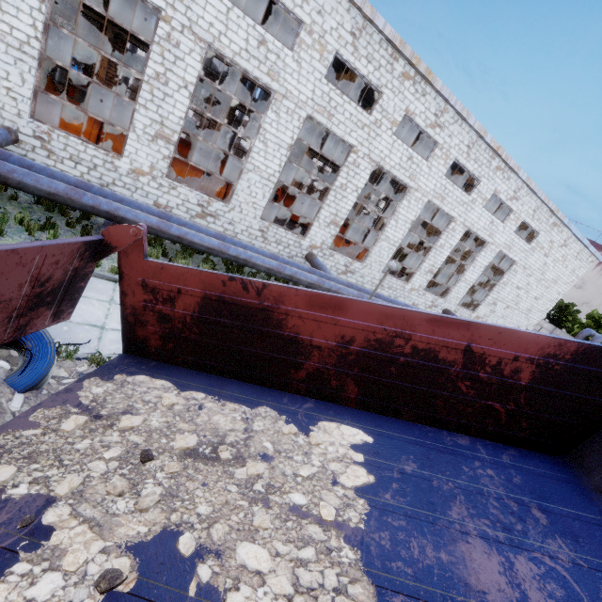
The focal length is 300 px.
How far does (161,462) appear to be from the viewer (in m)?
2.57

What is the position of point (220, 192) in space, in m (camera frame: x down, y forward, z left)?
(-5.96, 16.50, 4.41)

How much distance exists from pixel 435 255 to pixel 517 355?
63.3ft

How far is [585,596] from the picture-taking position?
2.08 metres

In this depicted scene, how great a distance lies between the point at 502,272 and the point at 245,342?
28.1 m

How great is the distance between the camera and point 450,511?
8.37ft

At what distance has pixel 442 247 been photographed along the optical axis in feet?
67.5

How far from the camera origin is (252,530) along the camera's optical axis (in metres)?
2.15

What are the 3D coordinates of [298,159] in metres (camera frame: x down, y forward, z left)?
(-15.06, 32.03, 0.25)

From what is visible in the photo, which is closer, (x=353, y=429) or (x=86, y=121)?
(x=353, y=429)

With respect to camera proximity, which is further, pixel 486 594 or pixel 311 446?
pixel 311 446

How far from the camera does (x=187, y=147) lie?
24.4 meters

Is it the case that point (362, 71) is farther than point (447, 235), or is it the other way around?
point (447, 235)

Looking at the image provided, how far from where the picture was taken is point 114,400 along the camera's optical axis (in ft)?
10.5

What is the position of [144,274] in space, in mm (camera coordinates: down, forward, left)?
(-330, 3703, 1927)

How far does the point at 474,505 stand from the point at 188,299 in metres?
3.57

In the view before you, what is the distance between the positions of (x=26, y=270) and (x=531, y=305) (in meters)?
35.5

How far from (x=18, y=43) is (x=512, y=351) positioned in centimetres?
1544

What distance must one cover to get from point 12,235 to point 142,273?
6.57 m

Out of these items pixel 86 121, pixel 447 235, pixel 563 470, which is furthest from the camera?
pixel 447 235

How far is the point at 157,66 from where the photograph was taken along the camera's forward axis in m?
10.9

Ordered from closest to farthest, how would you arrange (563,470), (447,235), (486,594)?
1. (486,594)
2. (563,470)
3. (447,235)

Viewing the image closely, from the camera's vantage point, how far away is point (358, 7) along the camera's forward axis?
11.8 metres
